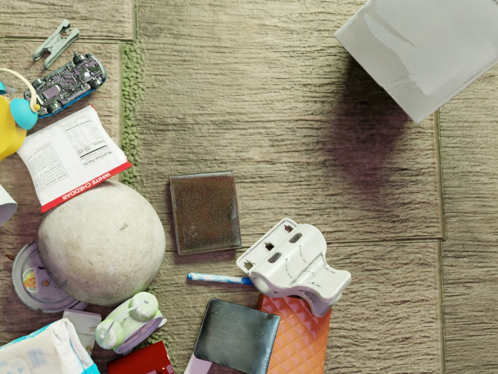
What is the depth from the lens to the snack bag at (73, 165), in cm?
73.1
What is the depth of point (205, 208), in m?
0.774
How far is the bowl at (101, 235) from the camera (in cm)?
71.0
